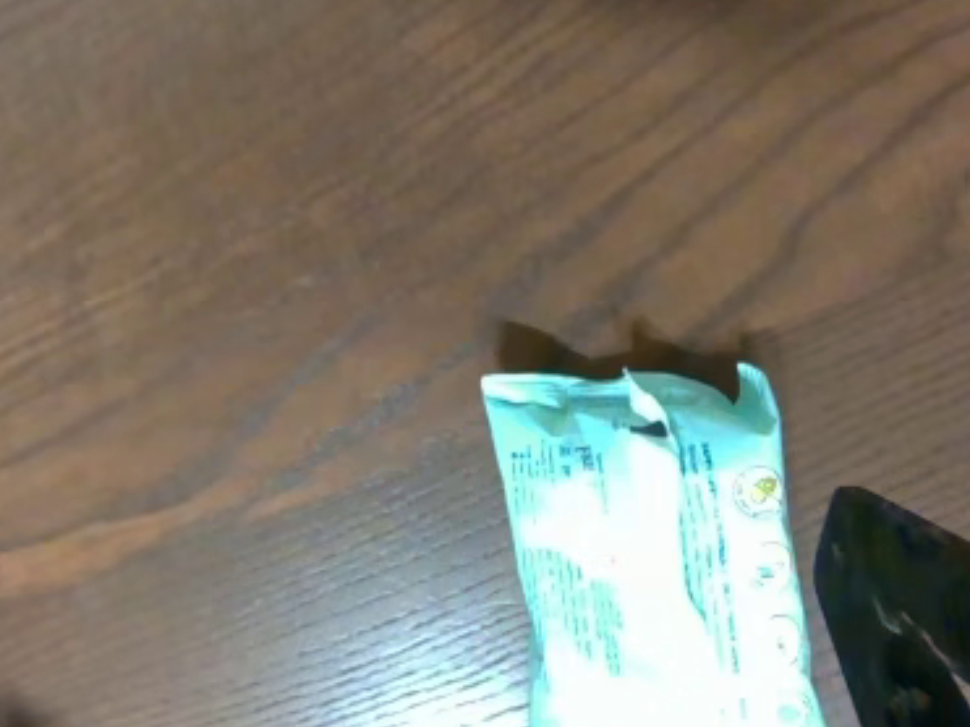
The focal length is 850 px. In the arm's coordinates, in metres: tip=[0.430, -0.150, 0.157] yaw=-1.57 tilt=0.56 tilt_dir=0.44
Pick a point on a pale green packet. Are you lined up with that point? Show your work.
Pale green packet: pixel (644, 464)
Going straight down, the gripper lands at: (510, 427)
Gap right in the picture ≈ 0.035 m
Gap up in the picture ≈ -0.008 m
Picture right, in the arm's axes = (cos(yaw), sin(yaw)) = (cos(-1.57), sin(-1.57)) = (0.001, -1.000)
Picture up, in the arm's axes = (-sin(yaw), cos(yaw)) = (1.000, 0.001)
Move = gap right · picture right + gap up · picture up = 0.035 · (0.001, -1.000) + (-0.008) · (1.000, 0.001) = (-0.008, -0.035) m
Goal = tip + move = (0.430, -0.150) + (-0.008, -0.035) = (0.422, -0.185) m
Distance to move = √((-0.008)² + (-0.035)²) = 0.036 m
Lined up (within 0.02 m)? 0.036 ≥ 0.02, so no
